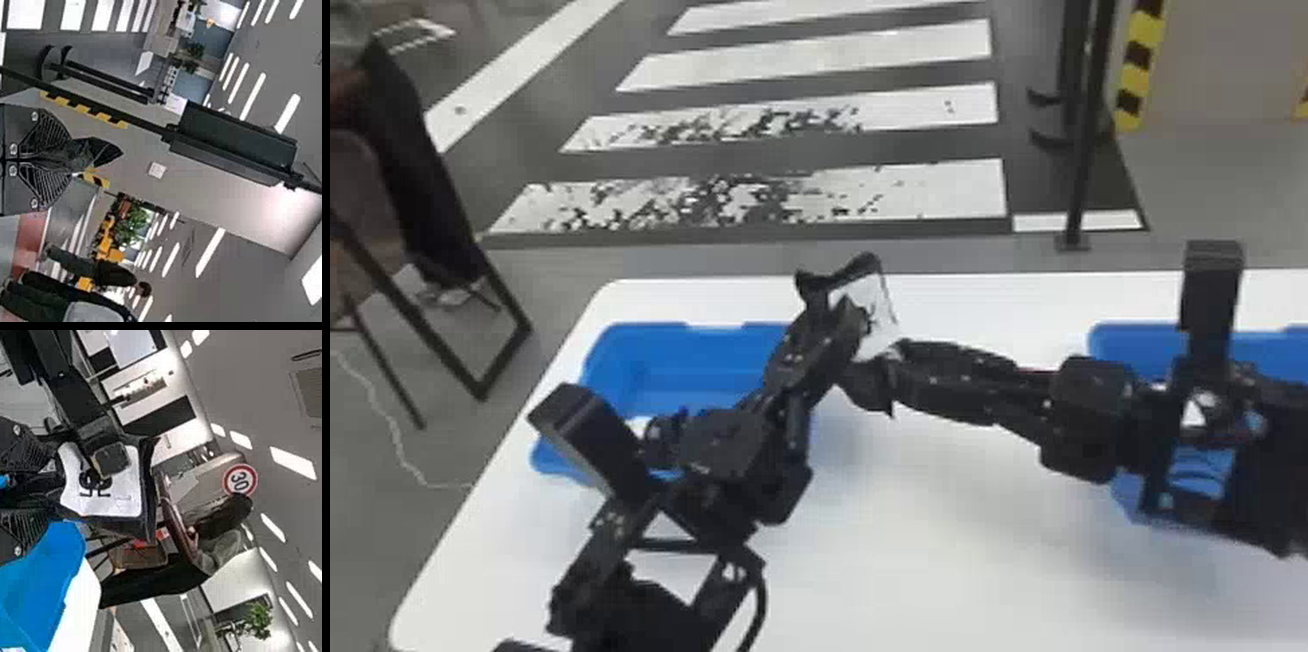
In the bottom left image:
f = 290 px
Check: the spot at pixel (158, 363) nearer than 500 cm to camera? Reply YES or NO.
NO

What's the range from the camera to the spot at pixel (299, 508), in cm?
Somewhere near 446.4 cm.

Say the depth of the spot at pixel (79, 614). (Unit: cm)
The spot at pixel (79, 614) sits about 66.4 cm away.

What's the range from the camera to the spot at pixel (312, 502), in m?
It's about 4.029 m away.

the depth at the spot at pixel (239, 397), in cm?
Roughly 471.9 cm.

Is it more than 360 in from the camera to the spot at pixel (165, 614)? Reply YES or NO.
NO

